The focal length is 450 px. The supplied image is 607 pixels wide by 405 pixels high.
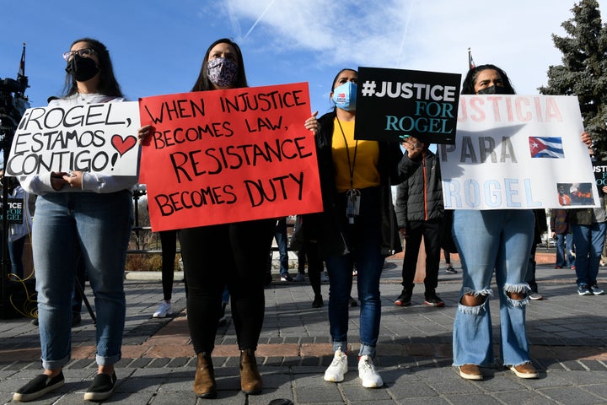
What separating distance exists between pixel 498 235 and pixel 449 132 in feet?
2.53

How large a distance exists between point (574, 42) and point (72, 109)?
32.6 metres

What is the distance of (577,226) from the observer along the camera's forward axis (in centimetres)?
682

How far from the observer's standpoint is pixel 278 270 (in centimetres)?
1182

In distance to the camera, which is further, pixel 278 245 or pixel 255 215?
pixel 278 245

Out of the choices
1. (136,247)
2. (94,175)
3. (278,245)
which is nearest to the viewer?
(94,175)

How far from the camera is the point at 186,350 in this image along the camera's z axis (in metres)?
3.49

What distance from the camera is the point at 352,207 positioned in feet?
9.45

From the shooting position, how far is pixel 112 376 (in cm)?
263

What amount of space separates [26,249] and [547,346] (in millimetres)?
9758

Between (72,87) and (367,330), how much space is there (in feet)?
8.29

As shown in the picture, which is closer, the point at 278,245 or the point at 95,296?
the point at 95,296

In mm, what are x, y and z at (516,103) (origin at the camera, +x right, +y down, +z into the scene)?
(1488, -693, 3135)

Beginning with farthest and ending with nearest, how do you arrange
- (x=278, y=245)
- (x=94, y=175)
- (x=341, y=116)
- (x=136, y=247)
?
(x=136, y=247) → (x=278, y=245) → (x=341, y=116) → (x=94, y=175)

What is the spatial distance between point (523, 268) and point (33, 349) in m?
3.75

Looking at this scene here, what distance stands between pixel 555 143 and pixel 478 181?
673 millimetres

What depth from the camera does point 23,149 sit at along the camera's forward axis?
2.80 metres

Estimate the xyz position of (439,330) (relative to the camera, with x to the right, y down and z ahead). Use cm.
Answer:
(128, 120, 420)

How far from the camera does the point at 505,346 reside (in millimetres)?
2947

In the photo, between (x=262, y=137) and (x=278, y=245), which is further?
(x=278, y=245)

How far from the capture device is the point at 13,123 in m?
4.95

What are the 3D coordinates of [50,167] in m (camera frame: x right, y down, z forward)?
(-1.54, -0.21, 2.72)

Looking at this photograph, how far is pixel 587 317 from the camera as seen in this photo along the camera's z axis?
15.8 ft
